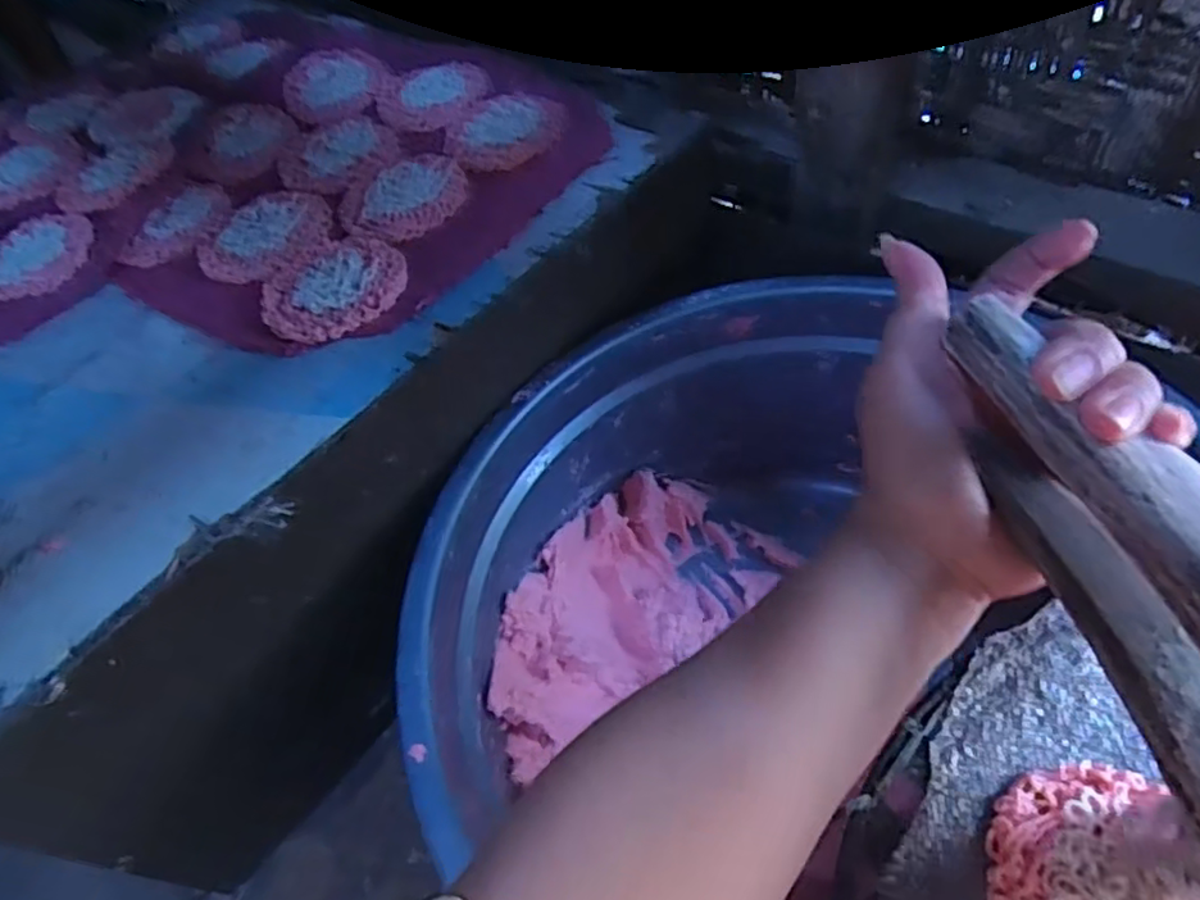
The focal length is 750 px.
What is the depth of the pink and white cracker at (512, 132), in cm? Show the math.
Opposite edges: (457, 161), (557, 102)
True span ≈ 7.7 cm
Span in pixels = √((557 - 457)² + (161 - 102)²) = 116 px
Distance = focal length × true span / span in pixels = 750 × 7.7 / 116 = 49.8 cm
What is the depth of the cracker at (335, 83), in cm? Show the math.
Opposite edges: (283, 98), (387, 69)
True span ≈ 8.1 cm
Span in pixels = √((387 - 283)² + (98 - 69)²) = 108 px
Distance = focal length × true span / span in pixels = 750 × 8.1 / 108 = 56.2 cm
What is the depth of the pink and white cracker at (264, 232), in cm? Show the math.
Opposite edges: (203, 273), (324, 199)
True span ≈ 8.6 cm
Span in pixels = √((324 - 203)² + (273 - 199)²) = 142 px
Distance = focal length × true span / span in pixels = 750 × 8.6 / 142 = 45.4 cm
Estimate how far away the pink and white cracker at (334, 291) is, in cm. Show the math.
Opposite edges: (262, 322), (404, 256)
True span ≈ 8.8 cm
Span in pixels = √((404 - 262)² + (322 - 256)²) = 157 px
Distance = focal length × true span / span in pixels = 750 × 8.8 / 157 = 42.0 cm
